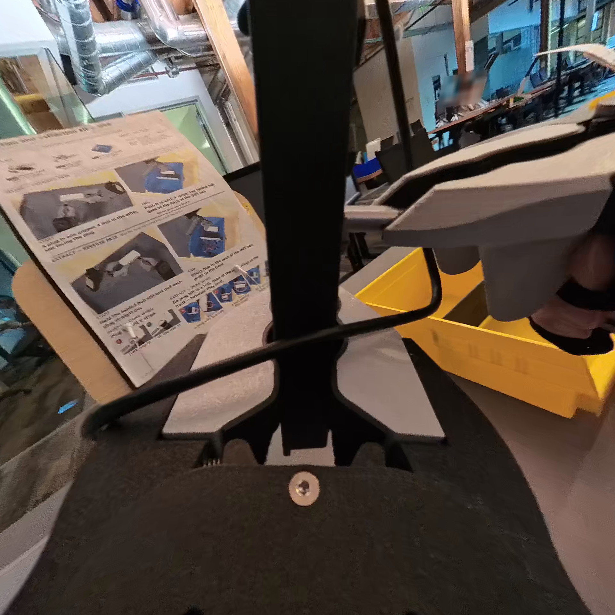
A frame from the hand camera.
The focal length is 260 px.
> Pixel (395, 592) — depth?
Approx. 3.8 cm.
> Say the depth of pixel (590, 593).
Approx. 17.5 cm.
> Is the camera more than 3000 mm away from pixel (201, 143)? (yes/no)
Yes.
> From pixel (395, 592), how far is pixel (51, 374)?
Approx. 523.1 cm.
